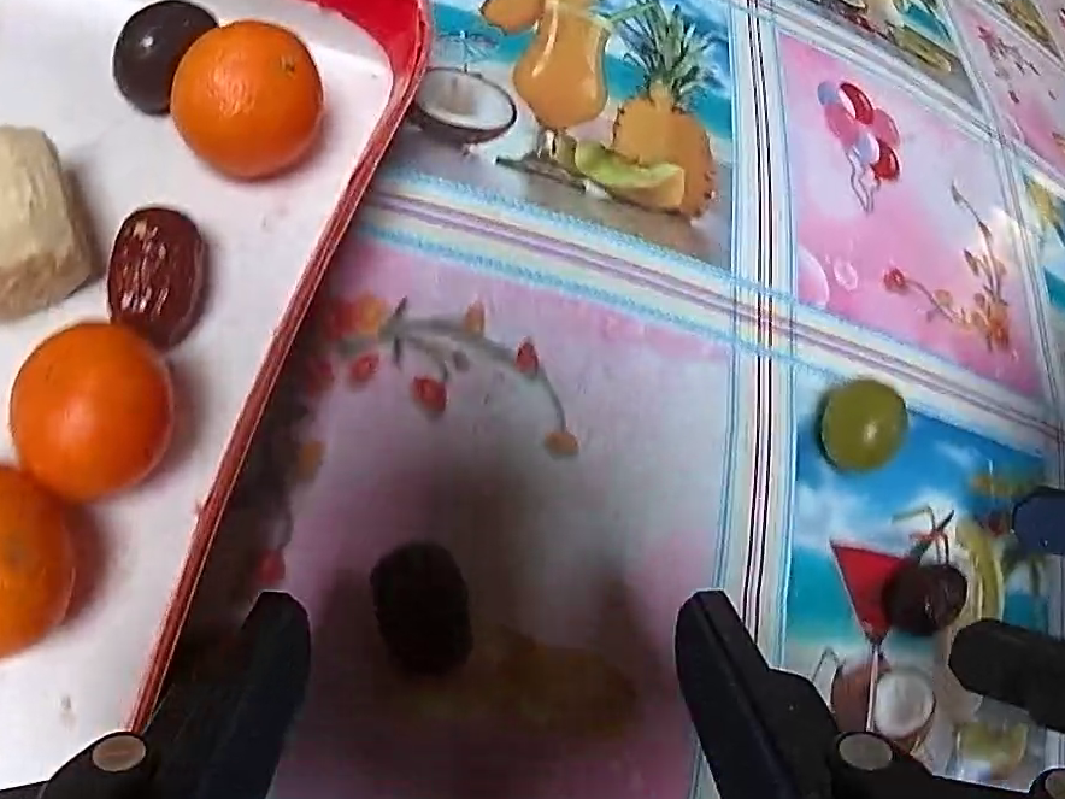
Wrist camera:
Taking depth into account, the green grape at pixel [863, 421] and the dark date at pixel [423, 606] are 12.1 centimeters apart.
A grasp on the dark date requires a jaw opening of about 1.8 centimeters.
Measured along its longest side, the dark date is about 2.8 centimeters.
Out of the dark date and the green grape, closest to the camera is the dark date.
